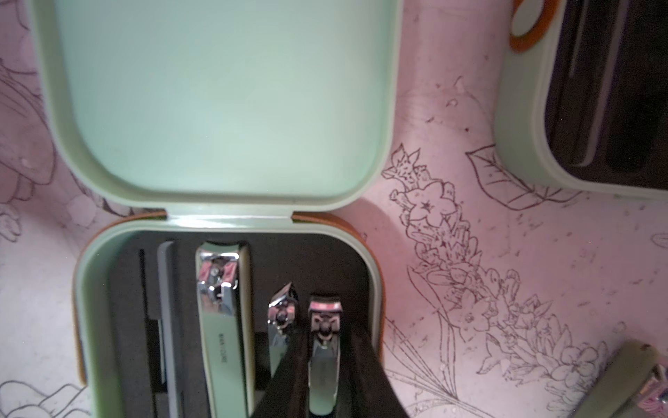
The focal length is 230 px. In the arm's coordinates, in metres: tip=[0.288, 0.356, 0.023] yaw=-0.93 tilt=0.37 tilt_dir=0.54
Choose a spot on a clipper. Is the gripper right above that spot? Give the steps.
Clipper: pixel (325, 318)
Going straight down, the gripper lands at: (329, 320)
Offset right in the image ≈ -0.002 m
Offset up in the image ≈ 0.012 m
Image right, in the arm's axes = (cos(yaw), sin(yaw)) = (cos(-0.93), sin(-0.93)) = (0.598, -0.802)
Image up, in the arm's axes = (-sin(yaw), cos(yaw)) = (0.802, 0.598)
Move = offset right · image right + offset up · image up = -0.002 · (0.598, -0.802) + 0.012 · (0.802, 0.598) = (0.008, 0.009) m
Target = tip + move = (0.288, 0.356) + (0.008, 0.009) = (0.296, 0.365) m
Distance to move = √(0.008² + 0.009²) = 0.012 m
Lined up (within 0.02 m)? 0.012 < 0.02, so yes
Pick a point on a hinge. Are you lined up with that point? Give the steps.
Hinge: pixel (231, 217)
Going straight down, the gripper lands at: (329, 320)
Offset right in the image ≈ -0.035 m
Offset up in the image ≈ 0.047 m
Image right, in the arm's axes = (cos(yaw), sin(yaw)) = (cos(-0.93), sin(-0.93)) = (0.598, -0.802)
Image up, in the arm's axes = (-sin(yaw), cos(yaw)) = (0.802, 0.598)
Move = offset right · image right + offset up · image up = -0.035 · (0.598, -0.802) + 0.047 · (0.802, 0.598) = (0.017, 0.056) m
Target = tip + move = (0.288, 0.356) + (0.017, 0.056) = (0.305, 0.412) m
Distance to move = √(0.017² + 0.056²) = 0.059 m
Lined up (within 0.02 m)? 0.059 ≥ 0.02, so no
